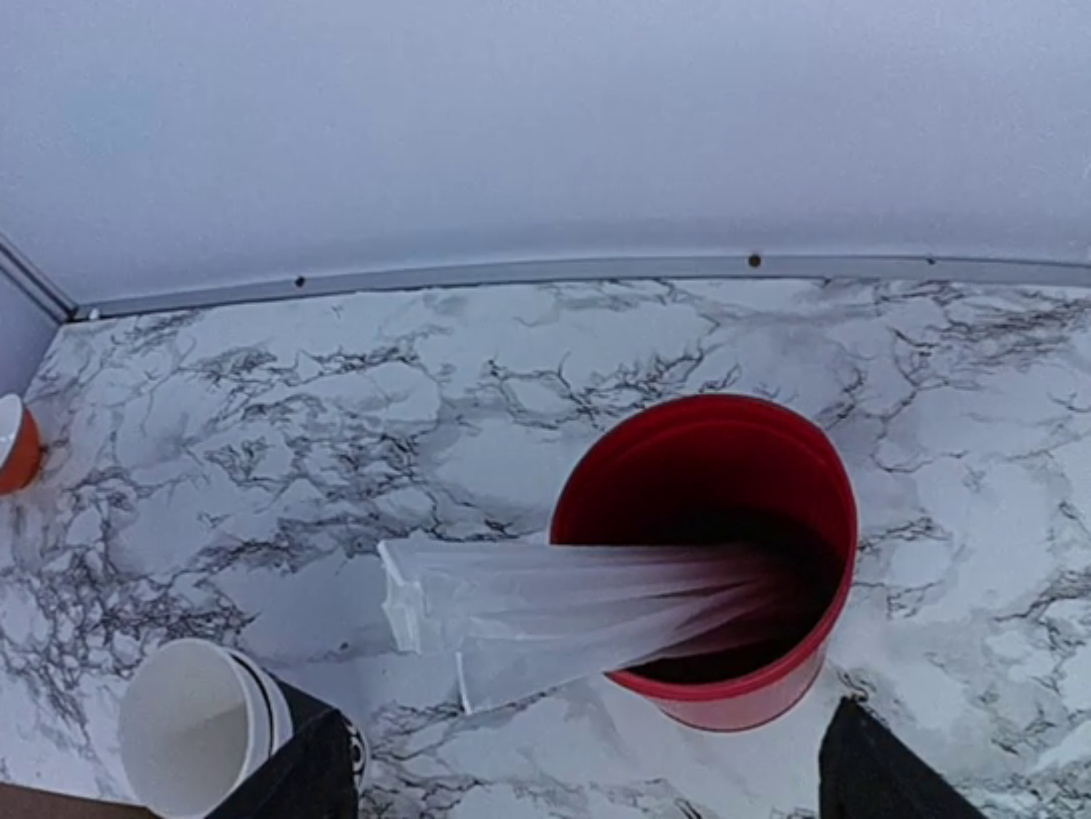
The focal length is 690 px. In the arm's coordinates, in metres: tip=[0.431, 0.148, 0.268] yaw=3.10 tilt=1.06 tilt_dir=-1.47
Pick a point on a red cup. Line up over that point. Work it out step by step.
Red cup: at (713, 469)
Spot straight below the gripper: (710, 790)
Gap right in the picture ≈ 0.020 m
Gap up in the picture ≈ 0.124 m
Picture right, in the arm's axes = (cos(yaw), sin(yaw)) = (cos(3.10), sin(3.10)) = (-0.999, 0.042)
Picture up, in the arm's axes = (-sin(yaw), cos(yaw)) = (-0.042, -0.999)
Move = gap right × picture right + gap up × picture up = 0.020 × (-0.999, 0.042) + 0.124 × (-0.042, -0.999) = (-0.025, -0.123) m
New position = tip + move = (0.431, 0.148) + (-0.025, -0.123) = (0.406, 0.025) m
Distance to move = √((-0.025)² + (-0.123)²) = 0.126 m
Lined up to begin with (within 0.02 m)? 0.126 ≥ 0.02, so no
